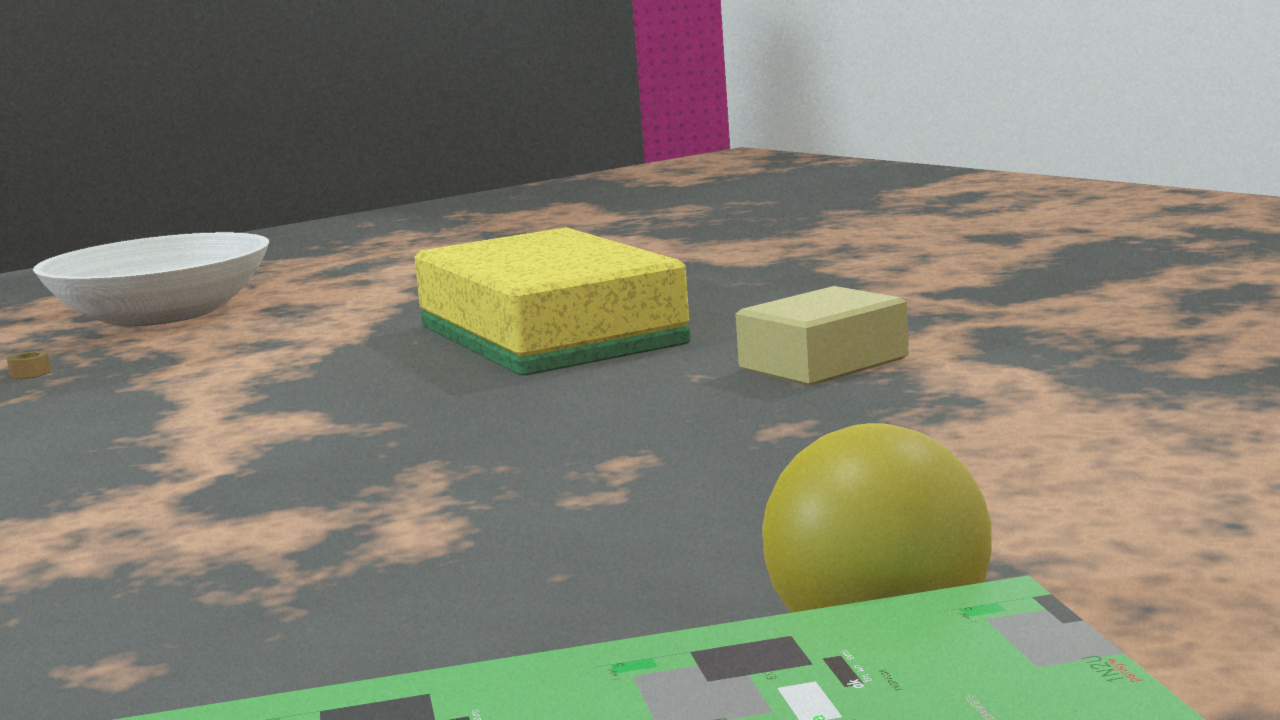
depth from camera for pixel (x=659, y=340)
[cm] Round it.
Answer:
56
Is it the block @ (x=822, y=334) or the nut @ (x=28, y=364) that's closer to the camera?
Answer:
block
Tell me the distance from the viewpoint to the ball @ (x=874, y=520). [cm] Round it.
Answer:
30
